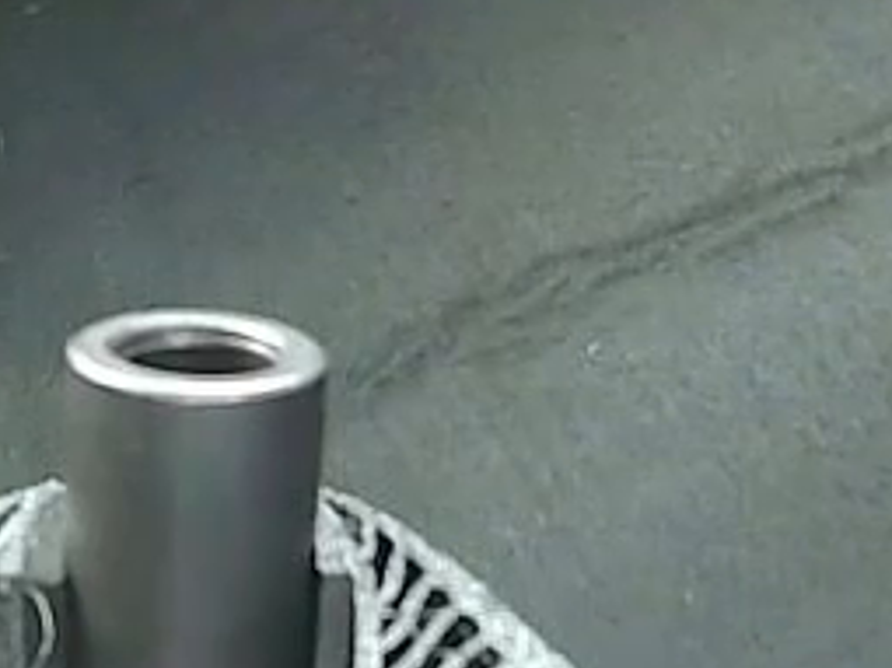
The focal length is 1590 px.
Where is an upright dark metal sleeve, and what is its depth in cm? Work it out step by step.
Location: (194, 575)
Opposite edges: (73, 574), (317, 576)
Apparent size = √((317 − 73)² + (576 − 574)²) = 244 px
Actual size ≈ 1.9 cm
Depth = focal length × actual size ÷ apparent size = 1590 × 1.9 ÷ 244 = 12.4 cm
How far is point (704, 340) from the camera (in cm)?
30.7
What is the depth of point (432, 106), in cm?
35.7
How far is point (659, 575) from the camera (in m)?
0.276
